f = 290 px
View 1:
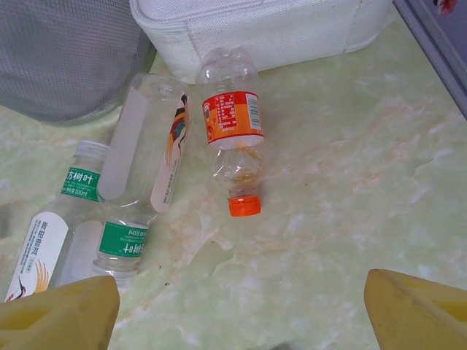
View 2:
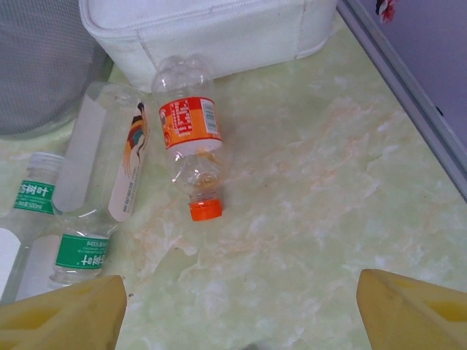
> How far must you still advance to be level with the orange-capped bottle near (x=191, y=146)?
roughly 17 cm
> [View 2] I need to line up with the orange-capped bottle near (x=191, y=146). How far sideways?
4 cm left
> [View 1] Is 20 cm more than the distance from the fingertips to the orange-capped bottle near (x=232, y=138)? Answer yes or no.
yes
